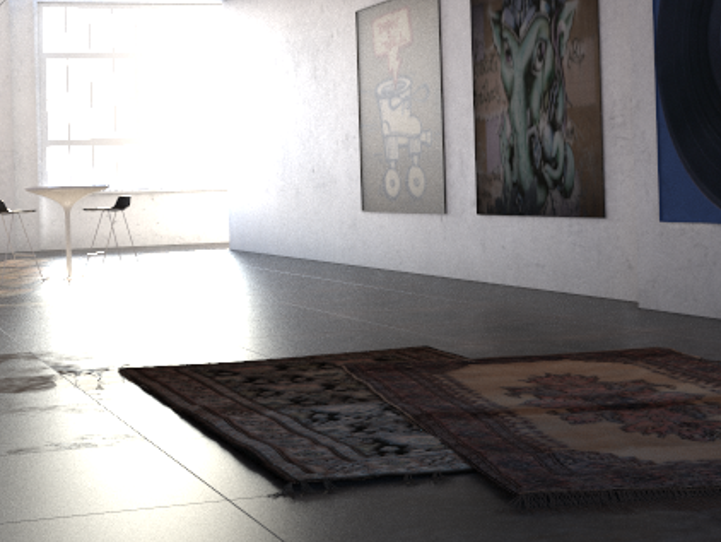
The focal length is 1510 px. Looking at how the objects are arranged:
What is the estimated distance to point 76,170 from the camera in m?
23.1

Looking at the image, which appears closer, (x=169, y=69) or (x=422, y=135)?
(x=422, y=135)

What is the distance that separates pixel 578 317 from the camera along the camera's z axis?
381 inches

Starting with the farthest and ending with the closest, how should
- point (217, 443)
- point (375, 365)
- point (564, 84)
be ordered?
1. point (564, 84)
2. point (375, 365)
3. point (217, 443)

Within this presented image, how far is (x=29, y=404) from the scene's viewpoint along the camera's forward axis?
21.4 ft

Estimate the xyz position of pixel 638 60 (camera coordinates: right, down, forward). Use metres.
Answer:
(1.85, -1.40, 10.02)

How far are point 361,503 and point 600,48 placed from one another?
719cm

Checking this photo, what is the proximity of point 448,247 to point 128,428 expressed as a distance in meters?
8.23

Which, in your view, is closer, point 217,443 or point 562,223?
point 217,443

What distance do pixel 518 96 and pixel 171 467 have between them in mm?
7797

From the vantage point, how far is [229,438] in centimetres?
538

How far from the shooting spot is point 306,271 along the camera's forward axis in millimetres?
15529

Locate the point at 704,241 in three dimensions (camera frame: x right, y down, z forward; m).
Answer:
(2.13, -0.18, 9.39)

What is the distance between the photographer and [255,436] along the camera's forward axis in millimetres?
5374

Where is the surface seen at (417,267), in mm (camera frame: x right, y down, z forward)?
(550, -37, 14560)

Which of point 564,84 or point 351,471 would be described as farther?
point 564,84

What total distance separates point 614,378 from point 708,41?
11.1 feet

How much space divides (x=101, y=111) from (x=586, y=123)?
525 inches

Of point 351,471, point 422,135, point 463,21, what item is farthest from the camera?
point 422,135

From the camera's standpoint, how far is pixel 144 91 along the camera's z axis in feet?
76.7

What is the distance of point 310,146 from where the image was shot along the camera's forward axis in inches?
692

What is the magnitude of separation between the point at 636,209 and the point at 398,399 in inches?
175

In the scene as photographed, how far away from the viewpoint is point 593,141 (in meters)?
11.1
